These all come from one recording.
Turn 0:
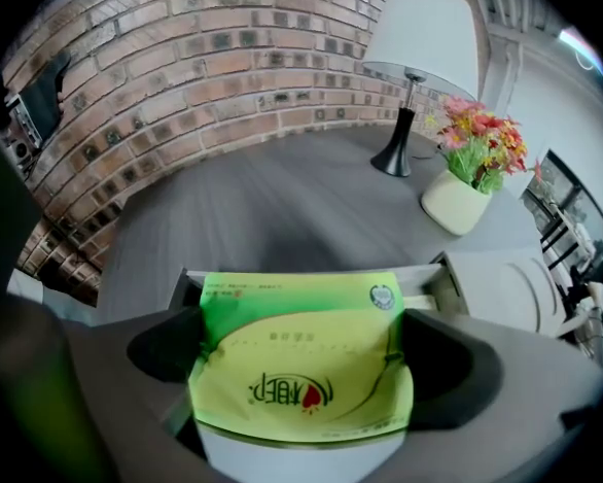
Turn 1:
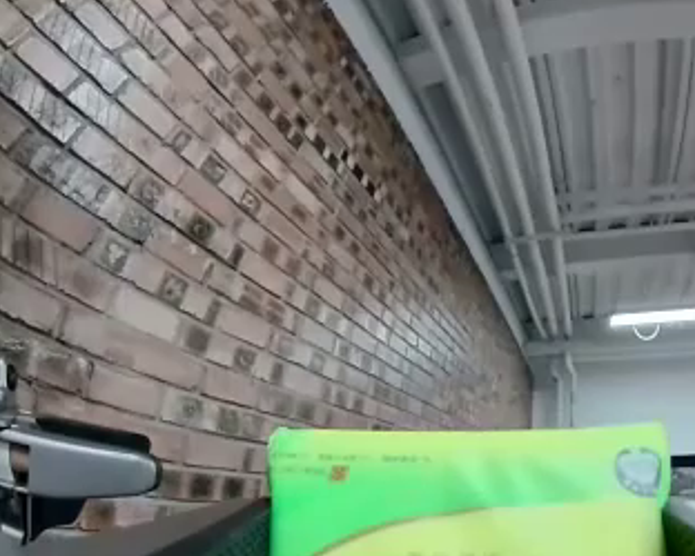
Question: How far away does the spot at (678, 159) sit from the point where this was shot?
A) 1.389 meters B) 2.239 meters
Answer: A

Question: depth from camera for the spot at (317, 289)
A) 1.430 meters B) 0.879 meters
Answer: B

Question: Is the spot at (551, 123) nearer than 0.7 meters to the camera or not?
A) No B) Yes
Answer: A

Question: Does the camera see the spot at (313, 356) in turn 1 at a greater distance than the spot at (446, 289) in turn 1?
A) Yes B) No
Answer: B

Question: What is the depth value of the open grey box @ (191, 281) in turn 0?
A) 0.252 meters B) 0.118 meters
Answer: B

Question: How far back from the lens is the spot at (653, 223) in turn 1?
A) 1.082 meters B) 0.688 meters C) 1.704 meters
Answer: C

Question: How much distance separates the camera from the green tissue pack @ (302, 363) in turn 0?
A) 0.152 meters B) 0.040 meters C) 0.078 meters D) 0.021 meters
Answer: C

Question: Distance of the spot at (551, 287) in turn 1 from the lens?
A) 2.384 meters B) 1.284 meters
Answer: A

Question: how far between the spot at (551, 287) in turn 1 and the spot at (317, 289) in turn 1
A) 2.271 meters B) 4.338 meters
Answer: A

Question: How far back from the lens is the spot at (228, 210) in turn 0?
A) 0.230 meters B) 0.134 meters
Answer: A

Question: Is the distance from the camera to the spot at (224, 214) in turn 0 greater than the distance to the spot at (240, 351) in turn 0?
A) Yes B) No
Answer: A

